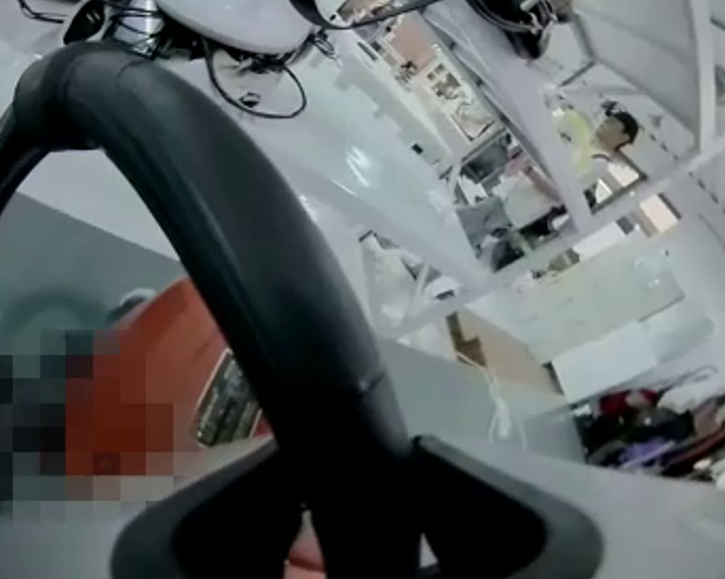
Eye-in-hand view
Camera distance of the black curved handle near (225, 233) in cm?
Answer: Roughly 5.3 cm from the viewpoint.
what is distance of the surface at (630, 263) to the camera
(Unit: cm)
Answer: I'd estimate 294.7 cm.
How far apart are the surface at (630, 263) and the black curved handle near (225, 233) in real space, point to point in cm?
Answer: About 415.9 cm.
distance from the surface at (269, 313) to the surface at (624, 277) in cm?
Answer: I'd say 407.5 cm.
The surface at (64, 275) or the surface at (269, 313): which one is farther away from the camera?
Answer: The surface at (64, 275) is more distant.
